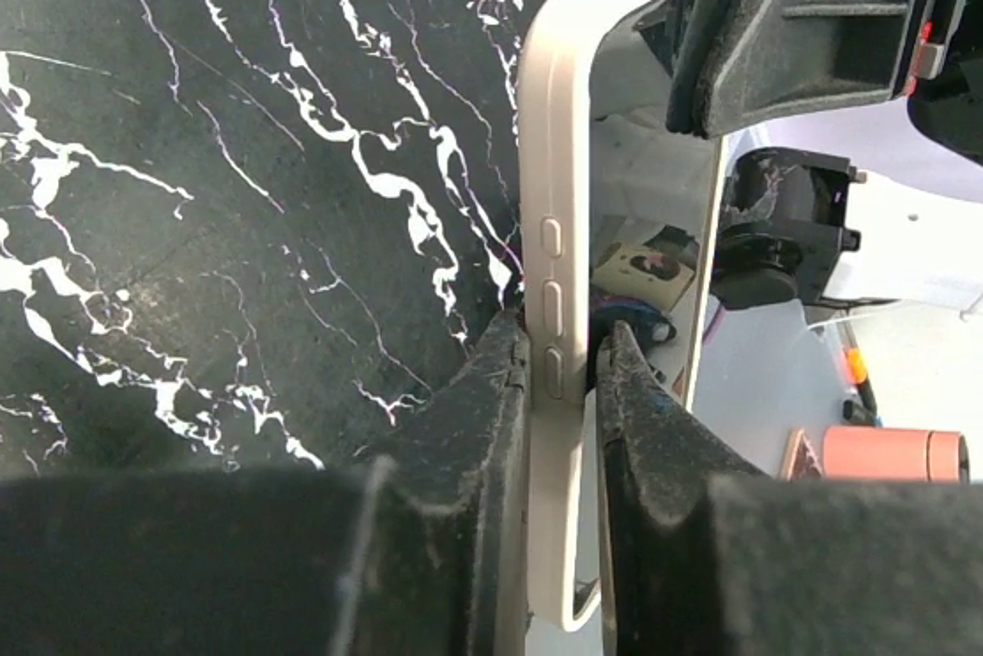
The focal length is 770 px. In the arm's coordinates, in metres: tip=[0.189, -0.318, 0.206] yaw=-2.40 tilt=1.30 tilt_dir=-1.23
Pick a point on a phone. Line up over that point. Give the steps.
Phone: pixel (623, 179)
Going straight down, the gripper lands at: (112, 360)
Offset right in the image ~ 0.009 m
Offset up in the image ~ 0.032 m
Image right, in the arm's axes = (cos(yaw), sin(yaw)) = (cos(-2.40), sin(-2.40)) = (-0.737, -0.675)
Image up, in the arm's axes = (-sin(yaw), cos(yaw)) = (0.675, -0.737)
Move = offset right * image right + offset up * image up = 0.009 * (-0.737, -0.675) + 0.032 * (0.675, -0.737) = (0.015, -0.030) m
New position = tip + move = (0.189, -0.318) + (0.015, -0.030) = (0.204, -0.348) m
Length of the move = sqrt(0.015**2 + (-0.030)**2) = 0.034 m
Lined up before moving (within 0.02 m)? 0.034 >= 0.02, so no
